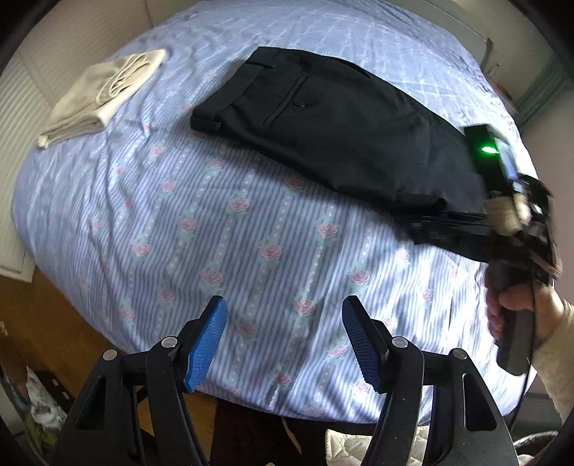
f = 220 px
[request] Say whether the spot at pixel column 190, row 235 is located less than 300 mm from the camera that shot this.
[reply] Yes
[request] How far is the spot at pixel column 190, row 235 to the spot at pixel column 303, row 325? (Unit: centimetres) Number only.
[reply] 14.9
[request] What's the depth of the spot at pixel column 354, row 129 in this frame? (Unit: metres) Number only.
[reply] 0.245
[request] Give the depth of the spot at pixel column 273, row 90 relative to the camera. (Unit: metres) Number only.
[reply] 0.248
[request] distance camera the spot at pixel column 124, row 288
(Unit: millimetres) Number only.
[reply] 203
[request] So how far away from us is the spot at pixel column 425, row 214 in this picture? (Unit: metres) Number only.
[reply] 0.211
